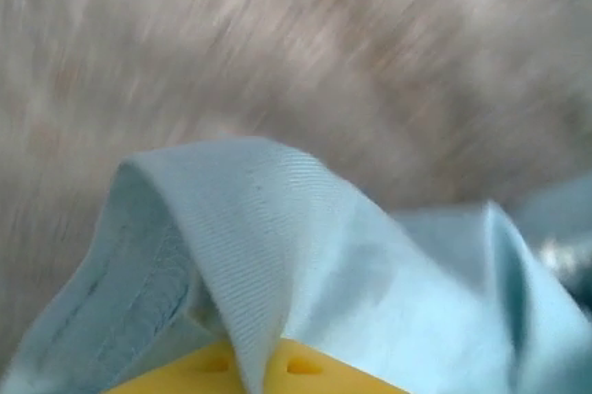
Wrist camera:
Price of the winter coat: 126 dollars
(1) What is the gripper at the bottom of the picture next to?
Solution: It is right next to a piece of light blue fabric.
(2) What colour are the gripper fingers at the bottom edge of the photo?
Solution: Yellow
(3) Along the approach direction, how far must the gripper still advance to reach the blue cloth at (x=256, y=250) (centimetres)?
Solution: 0.7 cm or so.
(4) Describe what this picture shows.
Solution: A close view of folded light blue fabric at the tips of a yellow gripper, with a blurry greyish-brown surface behind it.
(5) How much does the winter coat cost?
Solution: 126 dollars
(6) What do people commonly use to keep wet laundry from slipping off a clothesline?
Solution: Clothes pegs
